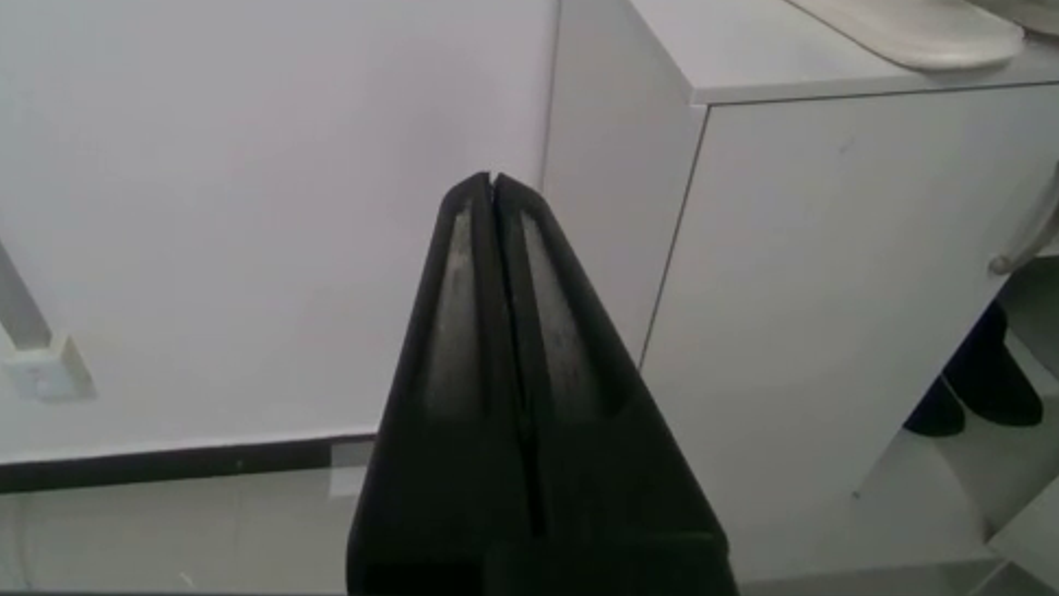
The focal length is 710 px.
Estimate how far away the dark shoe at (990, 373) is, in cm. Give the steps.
True size ≈ 6.6 cm
Endpoints: (953, 390), (1016, 363)
Apparent size = √((1016 - 953)² + (390 - 363)²) = 69 px
Depth = focal length · true size / apparent size = 710 · 6.6 / 69 = 67.9 cm
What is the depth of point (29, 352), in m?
0.776
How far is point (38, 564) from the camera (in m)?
0.901
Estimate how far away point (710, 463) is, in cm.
59.2
